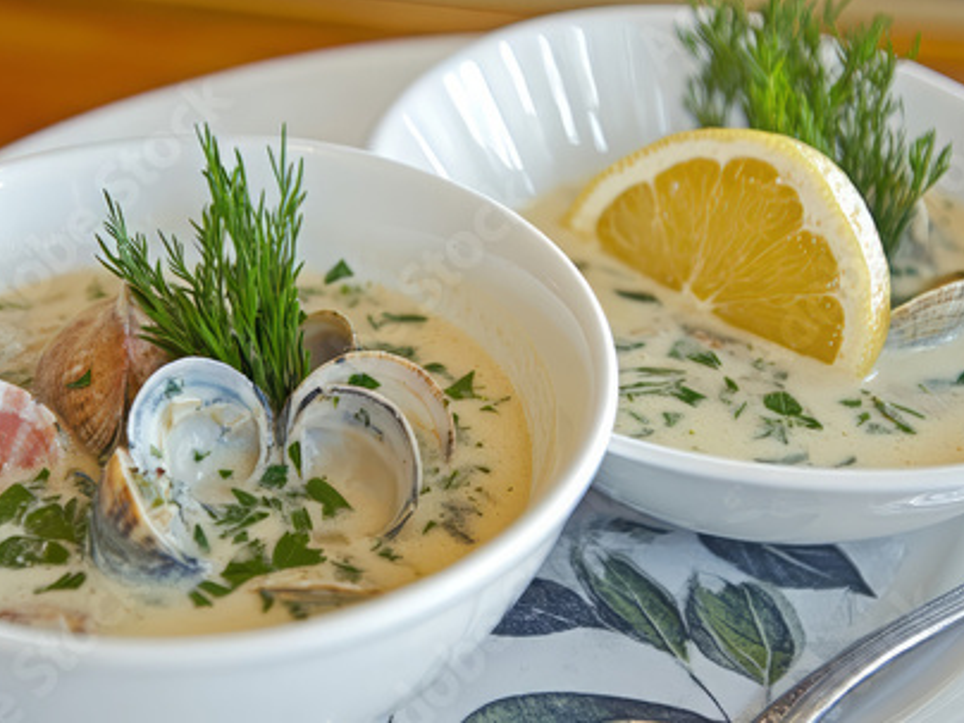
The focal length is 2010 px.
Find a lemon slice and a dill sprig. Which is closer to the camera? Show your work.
Lemon slice: pixel (750, 237), depth ≈ 45.7 cm
Dill sprig: pixel (225, 275), depth ≈ 39.3 cm
Compare the depths: 39.3 < 45.7
Closer: dill sprig
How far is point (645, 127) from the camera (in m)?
0.54
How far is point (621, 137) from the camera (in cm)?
54.3
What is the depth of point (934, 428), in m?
0.43
